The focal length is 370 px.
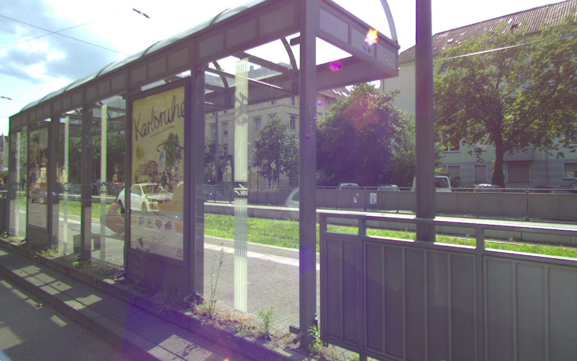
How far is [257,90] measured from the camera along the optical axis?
5.22 meters

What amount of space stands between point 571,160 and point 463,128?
13870mm

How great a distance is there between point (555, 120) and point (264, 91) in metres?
24.2

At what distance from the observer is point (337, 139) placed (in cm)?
2796

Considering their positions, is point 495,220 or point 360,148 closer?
point 495,220

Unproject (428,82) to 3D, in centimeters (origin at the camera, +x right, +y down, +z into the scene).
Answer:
(85, -58, 223)

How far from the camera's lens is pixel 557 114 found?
70.0 ft

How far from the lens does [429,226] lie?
11045 mm

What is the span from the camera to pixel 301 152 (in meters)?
2.66

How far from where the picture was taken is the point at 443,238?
946 cm

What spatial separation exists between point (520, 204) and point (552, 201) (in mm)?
842

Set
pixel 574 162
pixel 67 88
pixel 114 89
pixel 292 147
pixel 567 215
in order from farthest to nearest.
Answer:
pixel 574 162, pixel 567 215, pixel 67 88, pixel 114 89, pixel 292 147

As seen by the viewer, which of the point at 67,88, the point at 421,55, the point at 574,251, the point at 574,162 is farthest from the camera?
the point at 574,162

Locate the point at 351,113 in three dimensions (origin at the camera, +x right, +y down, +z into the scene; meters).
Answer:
(4.83, -5.01, 28.47)

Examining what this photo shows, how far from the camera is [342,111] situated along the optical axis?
28.3 m

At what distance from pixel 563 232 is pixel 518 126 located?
15609 millimetres

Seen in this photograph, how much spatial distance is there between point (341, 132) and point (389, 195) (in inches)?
533

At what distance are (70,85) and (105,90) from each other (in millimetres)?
1133

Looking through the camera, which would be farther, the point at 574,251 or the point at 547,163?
the point at 547,163

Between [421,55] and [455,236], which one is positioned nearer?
[421,55]

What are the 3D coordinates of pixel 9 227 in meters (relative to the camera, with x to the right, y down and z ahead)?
(-6.06, 0.98, 8.12)

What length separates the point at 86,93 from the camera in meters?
5.23

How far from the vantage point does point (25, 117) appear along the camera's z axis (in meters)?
7.13
